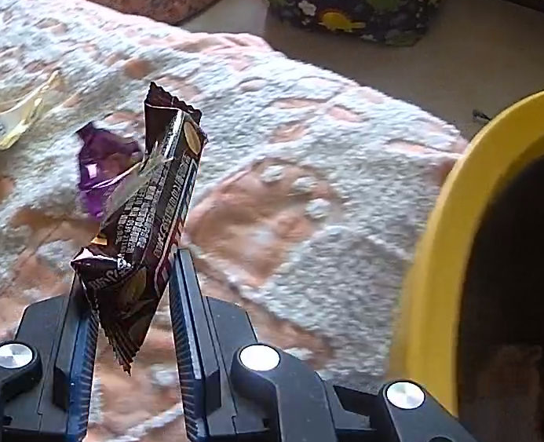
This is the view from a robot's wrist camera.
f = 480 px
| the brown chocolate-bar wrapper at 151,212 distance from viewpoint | 11.0 centimeters. |
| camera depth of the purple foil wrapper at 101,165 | 21.9 centimeters. |
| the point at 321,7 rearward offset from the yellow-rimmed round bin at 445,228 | 92.4 centimeters. |
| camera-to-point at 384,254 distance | 21.9 centimeters. |
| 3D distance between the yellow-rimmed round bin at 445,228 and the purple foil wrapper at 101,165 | 15.7 centimeters. |
